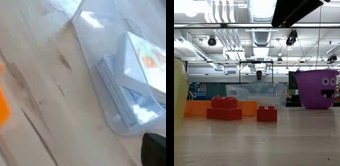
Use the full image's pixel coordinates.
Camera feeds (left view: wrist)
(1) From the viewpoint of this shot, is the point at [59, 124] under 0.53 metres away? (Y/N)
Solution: Y.
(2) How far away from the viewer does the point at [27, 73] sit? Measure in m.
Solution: Depth: 0.328 metres.
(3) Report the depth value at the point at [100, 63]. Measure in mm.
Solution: I'd say 373 millimetres.
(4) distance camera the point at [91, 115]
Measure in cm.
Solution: The point at [91, 115] sits about 34.5 centimetres away.
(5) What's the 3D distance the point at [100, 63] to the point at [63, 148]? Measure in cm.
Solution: About 12.0 centimetres.
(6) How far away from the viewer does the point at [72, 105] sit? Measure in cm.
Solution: The point at [72, 105] sits about 33.7 centimetres away.
